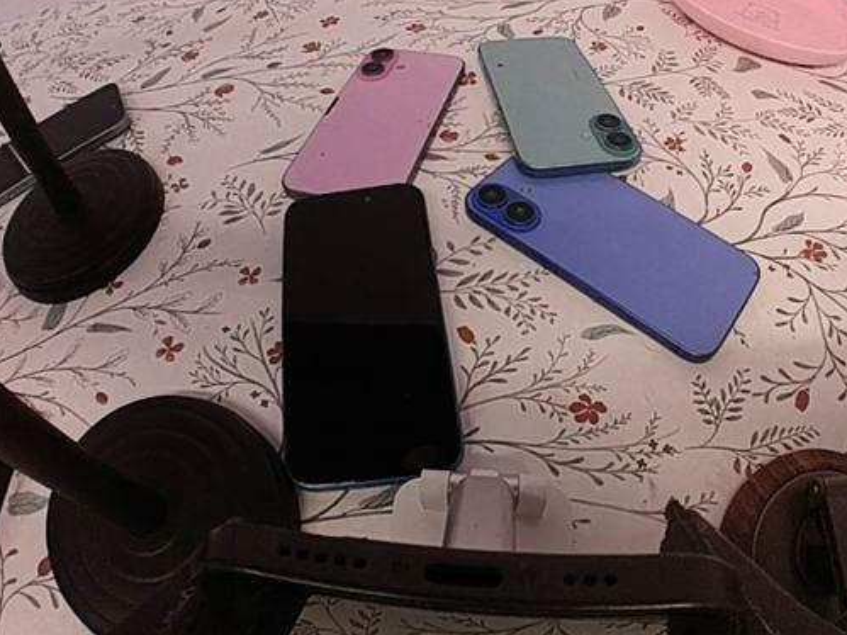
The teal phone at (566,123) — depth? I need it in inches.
Roughly 12.6 inches.
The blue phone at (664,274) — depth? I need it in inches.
Roughly 10.3 inches.
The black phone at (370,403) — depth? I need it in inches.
Roughly 8.9 inches.
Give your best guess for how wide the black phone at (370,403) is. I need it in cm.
Around 7.0 centimeters across.
